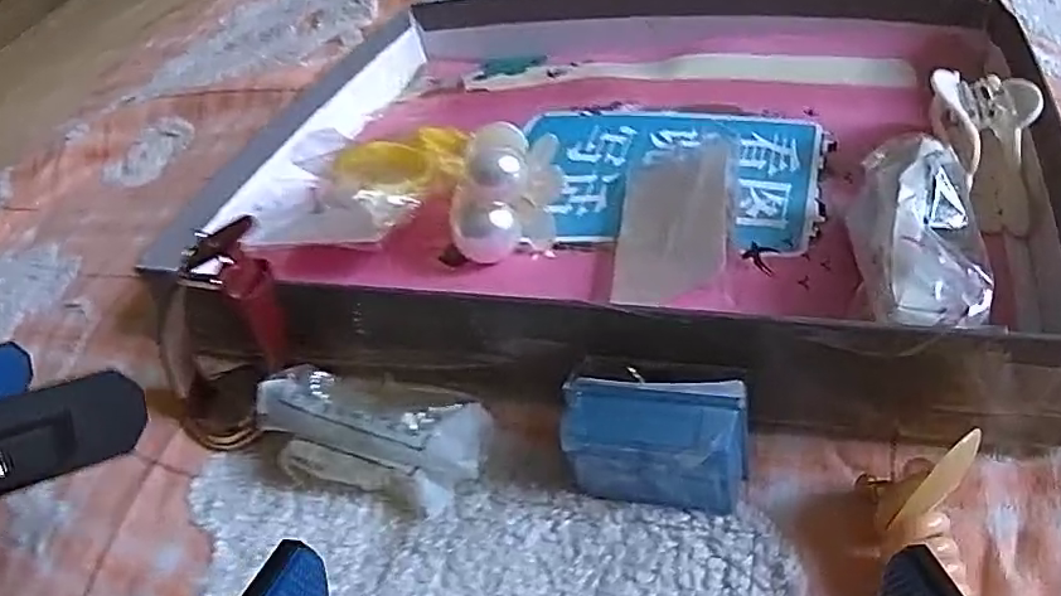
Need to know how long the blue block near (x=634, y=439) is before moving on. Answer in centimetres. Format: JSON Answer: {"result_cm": 4.3}
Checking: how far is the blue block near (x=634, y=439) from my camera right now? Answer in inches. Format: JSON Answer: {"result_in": 7.0}
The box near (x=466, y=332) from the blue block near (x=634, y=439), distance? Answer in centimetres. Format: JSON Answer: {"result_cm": 5.6}
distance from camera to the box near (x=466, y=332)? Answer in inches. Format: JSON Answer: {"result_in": 8.0}
